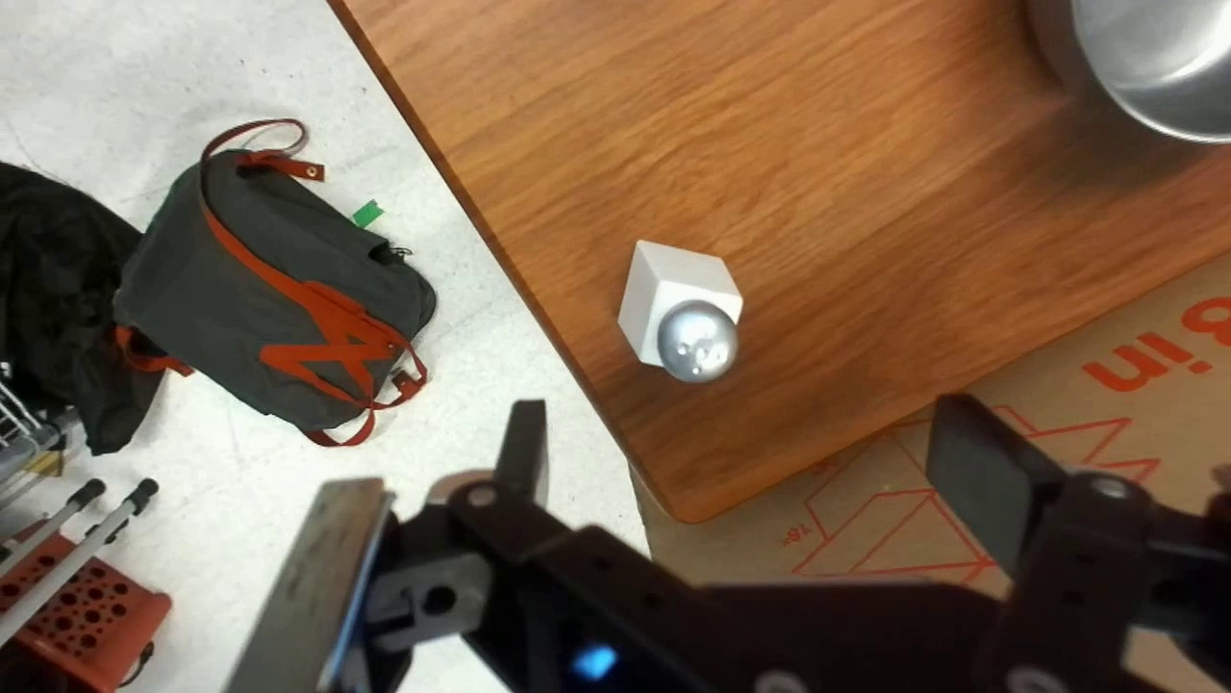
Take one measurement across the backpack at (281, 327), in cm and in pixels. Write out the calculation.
Physical size ~ 41.7 cm
Opposite edges: (171, 187), (367, 435)
Size in pixels = sqrt((367 - 171)**2 + (435 - 187)**2) = 316 px
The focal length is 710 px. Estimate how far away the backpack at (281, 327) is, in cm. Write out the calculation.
Depth = focal length * physical size / size in pixels = 710 * 41.7 / 316 = 93.7 cm
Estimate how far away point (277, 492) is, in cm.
111.8
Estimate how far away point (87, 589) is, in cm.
108.1
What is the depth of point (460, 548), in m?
0.11
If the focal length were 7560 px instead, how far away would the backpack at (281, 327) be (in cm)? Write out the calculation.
Depth = focal length * physical size / size in pixels = 7560 * 41.7 / 316 = 997.6 cm
